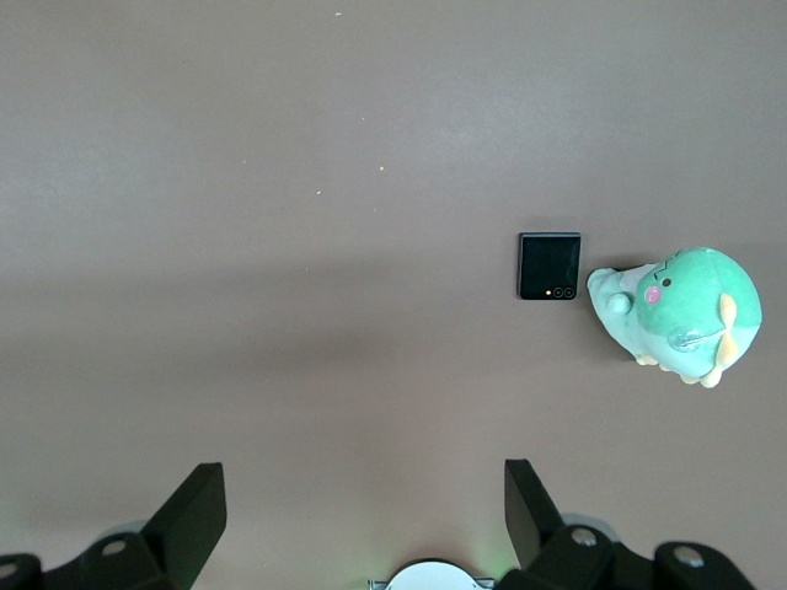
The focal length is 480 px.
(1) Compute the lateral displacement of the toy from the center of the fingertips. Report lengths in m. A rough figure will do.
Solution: 0.27 meters to the right
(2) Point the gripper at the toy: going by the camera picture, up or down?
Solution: Up
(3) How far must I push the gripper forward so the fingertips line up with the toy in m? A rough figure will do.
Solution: About 0.27 meters
